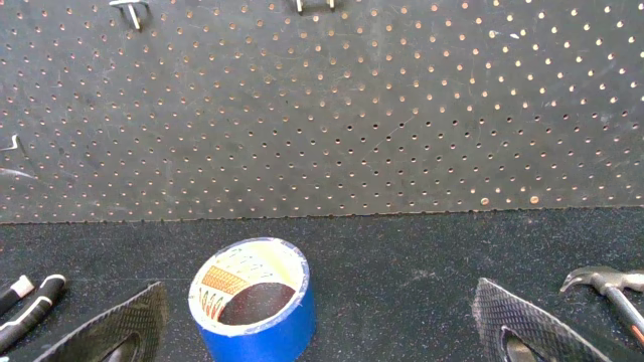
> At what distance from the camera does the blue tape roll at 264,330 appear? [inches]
8.0 inches.
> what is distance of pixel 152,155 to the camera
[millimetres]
About 369 millimetres from the camera.
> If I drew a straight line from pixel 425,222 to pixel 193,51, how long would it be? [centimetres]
The distance is about 29.3 centimetres.
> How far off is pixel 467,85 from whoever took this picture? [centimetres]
Around 30.5 centimetres.
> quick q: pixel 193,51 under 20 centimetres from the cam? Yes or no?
no
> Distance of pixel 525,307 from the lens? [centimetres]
It's roughly 7.8 centimetres from the lens.
